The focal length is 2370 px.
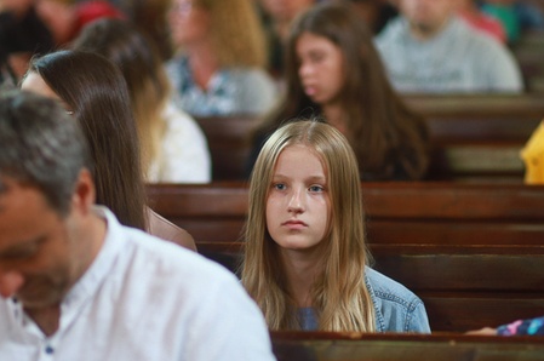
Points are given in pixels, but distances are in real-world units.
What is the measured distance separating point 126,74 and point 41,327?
13.9 feet

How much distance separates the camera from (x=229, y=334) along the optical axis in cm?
347

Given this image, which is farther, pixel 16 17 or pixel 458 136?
pixel 16 17

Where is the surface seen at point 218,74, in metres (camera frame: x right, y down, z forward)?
(-0.25, -0.50, 11.23)

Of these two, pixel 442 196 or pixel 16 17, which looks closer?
pixel 442 196

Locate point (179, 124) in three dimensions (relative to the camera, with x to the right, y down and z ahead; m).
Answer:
(-0.32, -0.20, 8.34)

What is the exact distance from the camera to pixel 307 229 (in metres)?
5.10

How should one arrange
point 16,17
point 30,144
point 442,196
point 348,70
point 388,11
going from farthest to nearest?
point 388,11
point 16,17
point 348,70
point 442,196
point 30,144

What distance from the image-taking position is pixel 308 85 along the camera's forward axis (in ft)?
27.3

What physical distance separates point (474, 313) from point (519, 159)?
346 cm

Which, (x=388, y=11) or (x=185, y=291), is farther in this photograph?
(x=388, y=11)

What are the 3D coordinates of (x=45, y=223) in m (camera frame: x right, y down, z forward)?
(-0.32, 0.06, 3.30)

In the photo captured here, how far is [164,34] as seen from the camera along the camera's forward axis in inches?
862

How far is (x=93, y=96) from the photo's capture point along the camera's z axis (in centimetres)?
506

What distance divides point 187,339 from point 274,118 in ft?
16.6

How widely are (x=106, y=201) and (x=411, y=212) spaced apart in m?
1.84

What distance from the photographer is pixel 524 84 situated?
1400 cm

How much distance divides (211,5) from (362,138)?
301 centimetres

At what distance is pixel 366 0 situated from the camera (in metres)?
17.1

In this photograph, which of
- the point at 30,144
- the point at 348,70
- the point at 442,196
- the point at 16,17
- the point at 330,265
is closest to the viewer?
the point at 30,144

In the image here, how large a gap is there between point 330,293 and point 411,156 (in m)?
3.36

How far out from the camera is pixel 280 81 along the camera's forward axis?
1318cm

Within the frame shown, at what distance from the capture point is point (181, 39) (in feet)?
36.7
